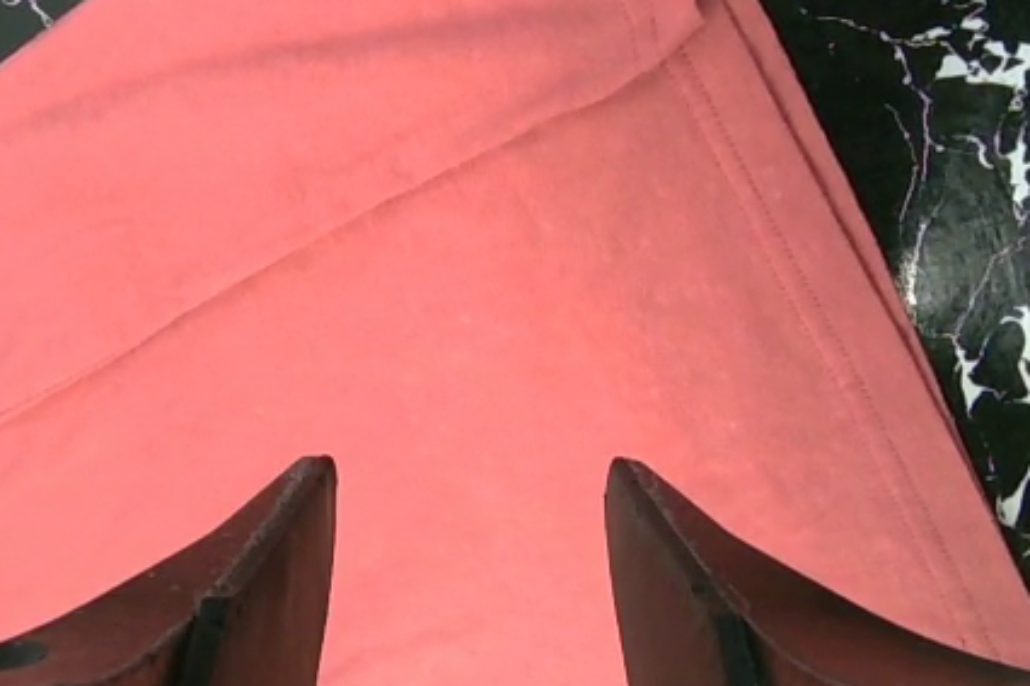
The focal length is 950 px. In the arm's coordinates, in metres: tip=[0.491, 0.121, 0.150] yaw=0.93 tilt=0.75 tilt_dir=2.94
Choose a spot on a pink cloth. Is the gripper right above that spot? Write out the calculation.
Pink cloth: at (424, 175)
Spot straight below the gripper: (649, 333)
Gap right in the image: about -0.068 m
Gap up in the image: about 0.046 m
Image right, in the arm's axes = (cos(yaw), sin(yaw)) = (cos(0.93), sin(0.93)) = (0.598, 0.802)
Image up, in the arm's axes = (-sin(yaw), cos(yaw)) = (-0.802, 0.598)
Move = gap right * image right + gap up * image up = -0.068 * (0.598, 0.802) + 0.046 * (-0.802, 0.598) = (-0.078, -0.027) m
New position = tip + move = (0.491, 0.121) + (-0.078, -0.027) = (0.413, 0.094) m
Distance to move = sqrt((-0.078)^2 + (-0.027)^2) = 0.083 m
Lined up (within 0.02 m)? 0.083 >= 0.02, so no
